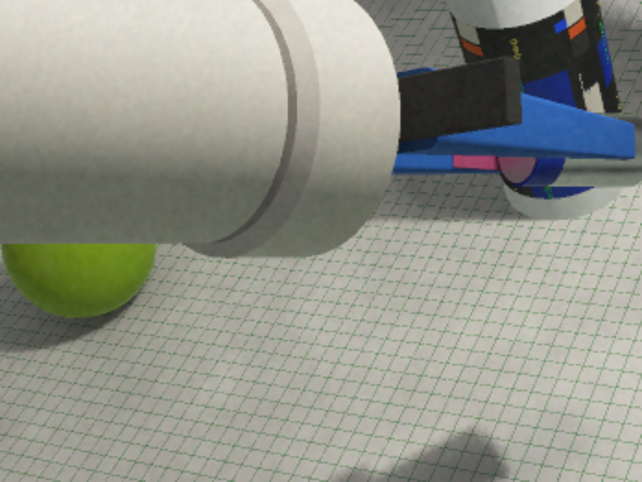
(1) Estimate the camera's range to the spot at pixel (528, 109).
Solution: 35.4 cm
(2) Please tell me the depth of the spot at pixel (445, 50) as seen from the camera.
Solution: 78.1 cm
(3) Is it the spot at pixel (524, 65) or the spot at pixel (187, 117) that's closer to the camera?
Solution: The spot at pixel (187, 117)
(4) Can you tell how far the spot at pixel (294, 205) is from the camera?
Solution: 30.0 cm
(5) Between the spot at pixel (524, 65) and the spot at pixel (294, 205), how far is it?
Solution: 29.8 cm
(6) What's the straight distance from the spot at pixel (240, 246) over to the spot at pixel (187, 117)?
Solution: 4.9 cm
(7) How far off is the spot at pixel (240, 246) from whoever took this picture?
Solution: 31.2 cm
